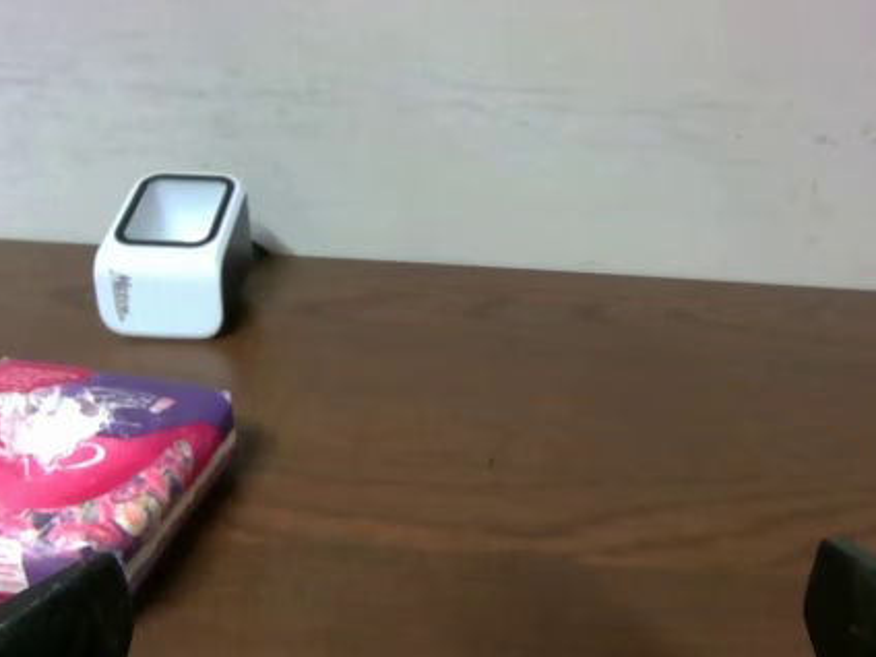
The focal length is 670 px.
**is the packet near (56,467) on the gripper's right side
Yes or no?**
no

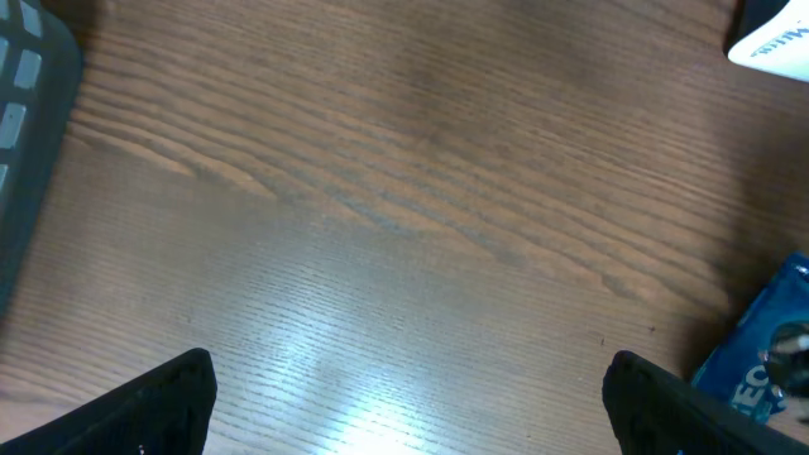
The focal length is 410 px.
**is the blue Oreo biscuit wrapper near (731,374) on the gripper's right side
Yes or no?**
yes

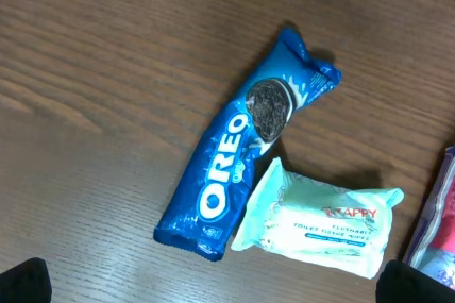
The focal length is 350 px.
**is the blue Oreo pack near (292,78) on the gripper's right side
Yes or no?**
yes

